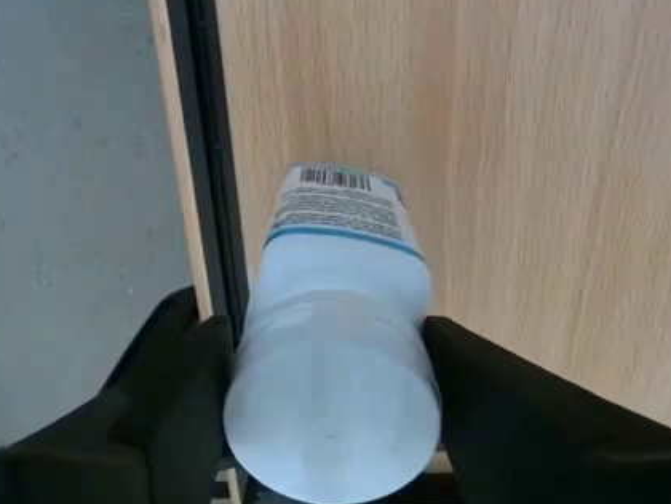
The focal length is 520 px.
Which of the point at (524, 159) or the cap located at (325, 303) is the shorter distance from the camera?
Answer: The cap located at (325, 303)
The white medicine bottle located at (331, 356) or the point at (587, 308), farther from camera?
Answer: The point at (587, 308)
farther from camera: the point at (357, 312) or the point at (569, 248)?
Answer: The point at (569, 248)
